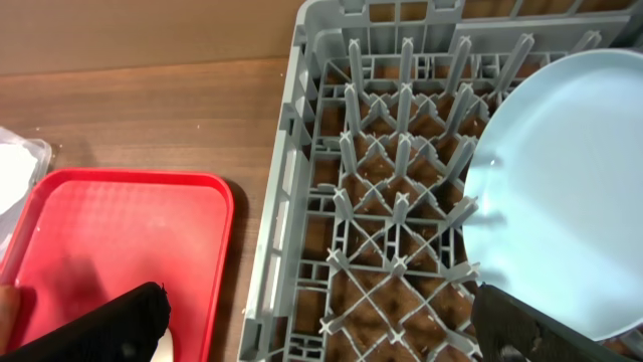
**How much further from the camera does the spot at pixel (x=93, y=180) appear to be than the spot at pixel (x=344, y=279)?**
Around 10.6cm

**how far is it the spot at pixel (x=302, y=82) to the spot at pixel (x=489, y=247)**
Around 23.6cm

**Camera-to-spot at pixel (x=302, y=82) range?**
Around 33.7cm

**Estimate the distance between the camera and the spot at pixel (x=489, y=247).**
Around 28.4cm

**What distance separates the spot at pixel (x=168, y=189) from the camera?**
Around 41.4cm

**Distance from the spot at pixel (x=344, y=279) to the spot at pixel (x=376, y=148)?**
Around 14.4cm

